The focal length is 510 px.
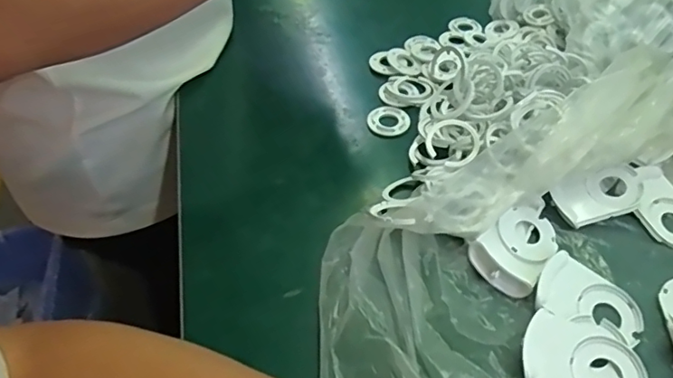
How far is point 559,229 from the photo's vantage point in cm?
43.6

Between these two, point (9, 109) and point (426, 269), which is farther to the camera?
point (9, 109)

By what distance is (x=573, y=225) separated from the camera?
43.5 centimetres

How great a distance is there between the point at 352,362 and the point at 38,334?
198 mm

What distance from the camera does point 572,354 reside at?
348 millimetres

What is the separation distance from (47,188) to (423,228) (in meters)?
0.421

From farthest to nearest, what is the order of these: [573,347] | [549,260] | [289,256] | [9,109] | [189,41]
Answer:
[189,41] > [9,109] > [289,256] > [549,260] > [573,347]

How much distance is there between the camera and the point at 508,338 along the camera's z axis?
36.9 centimetres

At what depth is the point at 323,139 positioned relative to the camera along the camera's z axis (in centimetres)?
54.2

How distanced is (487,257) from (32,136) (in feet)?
1.498

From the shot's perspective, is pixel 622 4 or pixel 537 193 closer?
pixel 537 193

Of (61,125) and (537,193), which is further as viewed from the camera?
(61,125)

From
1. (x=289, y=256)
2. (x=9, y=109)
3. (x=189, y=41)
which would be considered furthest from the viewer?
(x=189, y=41)

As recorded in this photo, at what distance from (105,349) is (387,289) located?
0.188 meters

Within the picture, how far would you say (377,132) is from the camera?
53.3cm

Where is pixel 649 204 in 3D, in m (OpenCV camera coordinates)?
(0.295, 0.016, 0.446)

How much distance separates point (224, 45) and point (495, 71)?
0.337 metres

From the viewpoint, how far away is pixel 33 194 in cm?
60.4

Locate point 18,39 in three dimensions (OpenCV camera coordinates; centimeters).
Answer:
(-20.3, -9.8, 36.0)

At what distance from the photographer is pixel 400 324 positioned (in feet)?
1.265

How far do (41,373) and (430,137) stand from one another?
336 millimetres

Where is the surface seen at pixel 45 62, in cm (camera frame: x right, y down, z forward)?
(-20.4, -9.1, 39.4)

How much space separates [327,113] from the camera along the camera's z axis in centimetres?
56.4
